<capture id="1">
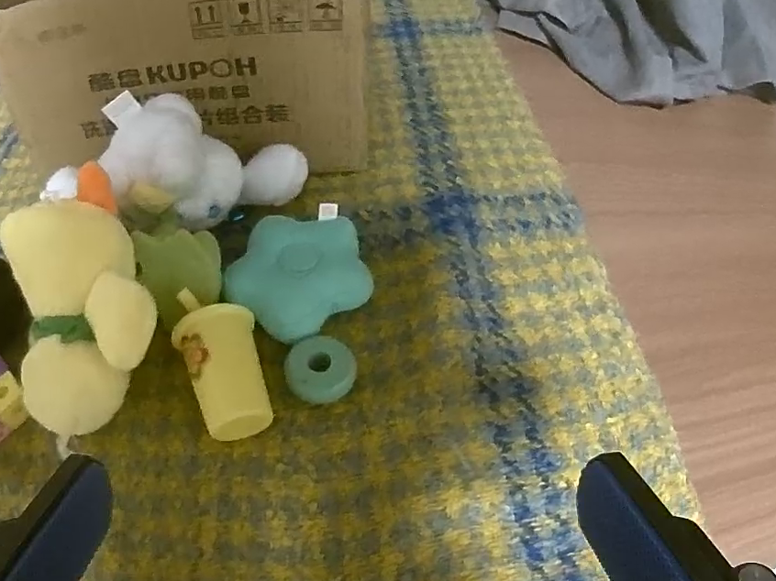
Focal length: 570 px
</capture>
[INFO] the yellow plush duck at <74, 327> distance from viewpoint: 241 mm
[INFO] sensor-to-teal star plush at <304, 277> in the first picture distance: 292 mm
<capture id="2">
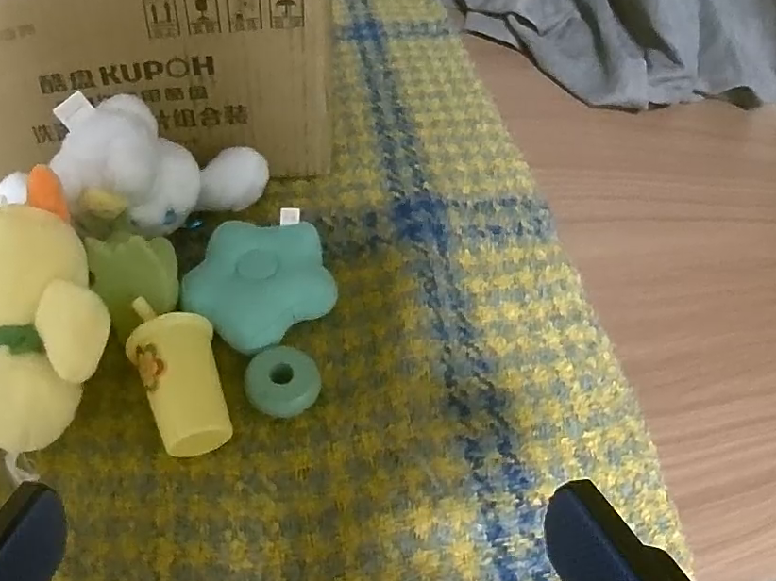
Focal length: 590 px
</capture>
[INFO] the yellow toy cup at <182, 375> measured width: 34 mm
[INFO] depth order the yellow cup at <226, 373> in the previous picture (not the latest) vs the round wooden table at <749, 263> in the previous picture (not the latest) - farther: the round wooden table
